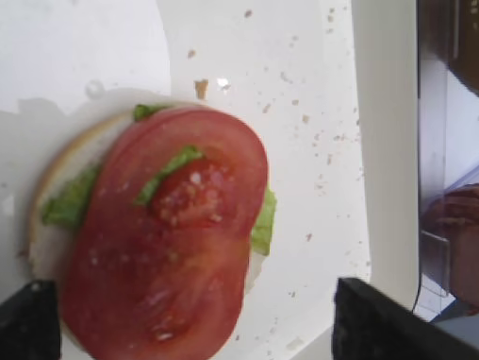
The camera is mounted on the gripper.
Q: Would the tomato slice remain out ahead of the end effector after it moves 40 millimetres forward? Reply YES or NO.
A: NO
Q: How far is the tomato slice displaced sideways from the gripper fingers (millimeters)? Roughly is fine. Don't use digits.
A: left eight millimetres
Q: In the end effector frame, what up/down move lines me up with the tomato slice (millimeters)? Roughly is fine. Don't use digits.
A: up eight millimetres
